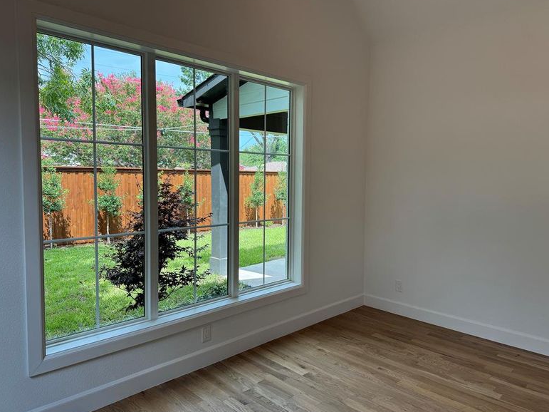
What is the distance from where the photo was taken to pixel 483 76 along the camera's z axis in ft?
10.9

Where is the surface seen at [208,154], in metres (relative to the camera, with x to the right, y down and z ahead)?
(-0.50, -0.39, 2.84)

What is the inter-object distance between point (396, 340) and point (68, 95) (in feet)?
10.3

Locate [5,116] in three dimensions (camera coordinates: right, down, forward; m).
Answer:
(-1.35, -0.45, 1.85)

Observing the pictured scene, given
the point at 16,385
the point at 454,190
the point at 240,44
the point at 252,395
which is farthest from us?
the point at 454,190

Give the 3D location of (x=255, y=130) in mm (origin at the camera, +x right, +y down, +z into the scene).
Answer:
(-158, -647, 3183)

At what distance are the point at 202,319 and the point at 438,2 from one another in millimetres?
3382

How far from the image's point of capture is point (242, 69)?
2882 mm

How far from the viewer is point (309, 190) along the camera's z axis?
352 centimetres

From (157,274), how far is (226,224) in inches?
27.2

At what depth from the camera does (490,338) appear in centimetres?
335

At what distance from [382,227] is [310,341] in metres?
1.53

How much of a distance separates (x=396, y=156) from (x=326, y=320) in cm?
184

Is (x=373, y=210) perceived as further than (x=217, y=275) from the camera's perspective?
Yes

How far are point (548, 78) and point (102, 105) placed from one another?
3.34 metres

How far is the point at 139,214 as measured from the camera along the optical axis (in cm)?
247

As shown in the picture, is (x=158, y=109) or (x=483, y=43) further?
(x=483, y=43)

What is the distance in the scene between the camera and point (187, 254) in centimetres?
275

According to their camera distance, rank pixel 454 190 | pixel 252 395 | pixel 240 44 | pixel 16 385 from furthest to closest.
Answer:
pixel 454 190, pixel 240 44, pixel 252 395, pixel 16 385

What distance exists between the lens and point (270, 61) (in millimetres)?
3079

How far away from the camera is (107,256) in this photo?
2.35 metres

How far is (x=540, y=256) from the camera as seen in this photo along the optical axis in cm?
309

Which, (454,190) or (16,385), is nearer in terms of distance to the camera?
(16,385)
